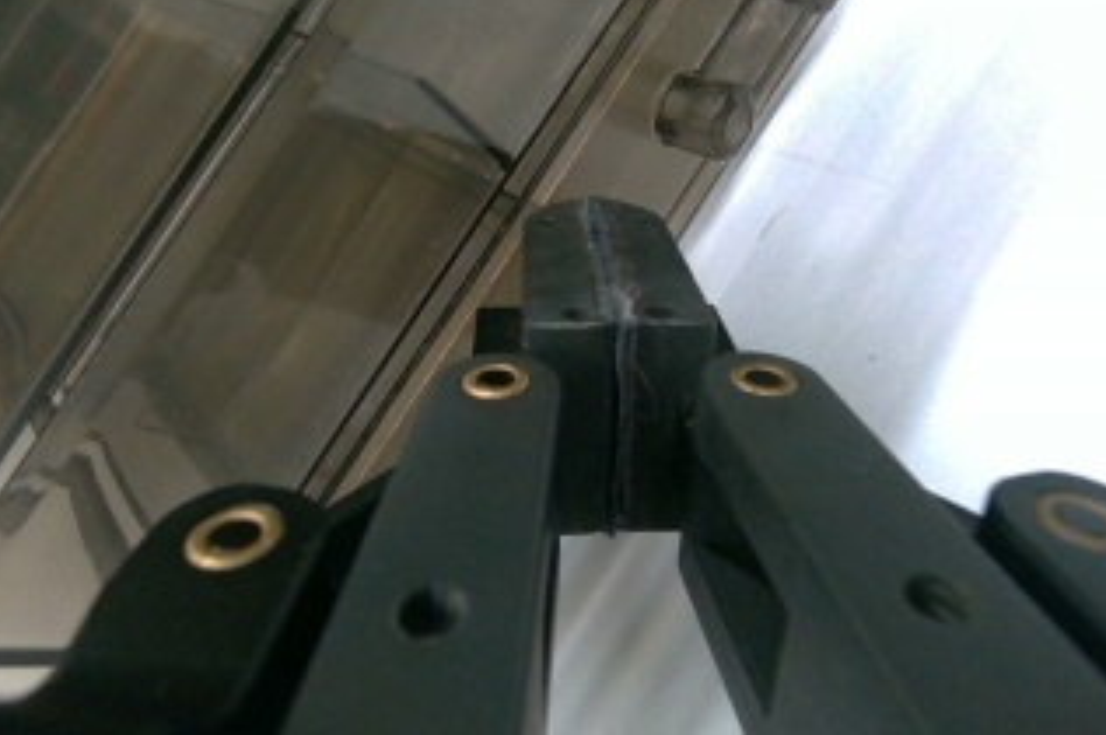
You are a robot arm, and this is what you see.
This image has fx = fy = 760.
Not the length, the width: how wide is the drawer knob? 0.013 m
What's the depth to the drawer knob? 0.104 m
